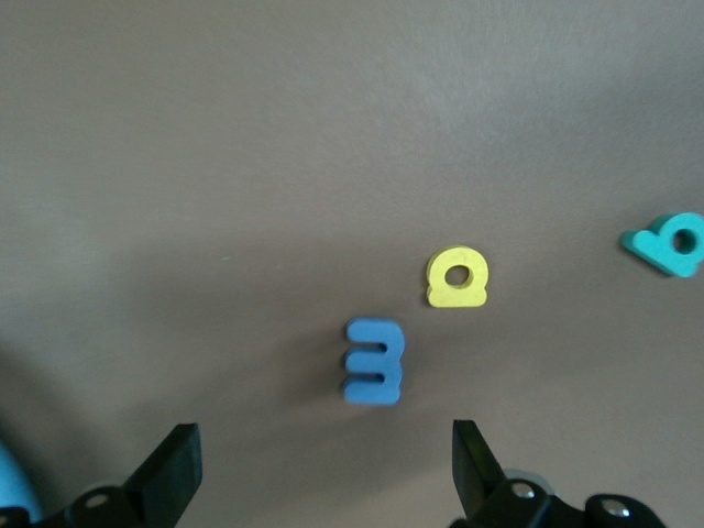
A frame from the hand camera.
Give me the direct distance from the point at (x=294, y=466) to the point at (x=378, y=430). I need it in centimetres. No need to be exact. 4 centimeters
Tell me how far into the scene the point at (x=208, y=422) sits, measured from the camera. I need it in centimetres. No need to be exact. 19 centimeters
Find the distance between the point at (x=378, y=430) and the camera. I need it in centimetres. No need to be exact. 19 centimeters
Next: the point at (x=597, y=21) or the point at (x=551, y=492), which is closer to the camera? the point at (x=597, y=21)
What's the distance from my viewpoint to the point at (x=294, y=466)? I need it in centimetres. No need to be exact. 19 centimeters
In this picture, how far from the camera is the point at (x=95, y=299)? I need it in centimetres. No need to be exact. 18 centimeters
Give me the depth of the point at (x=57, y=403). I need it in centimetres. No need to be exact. 18 centimeters
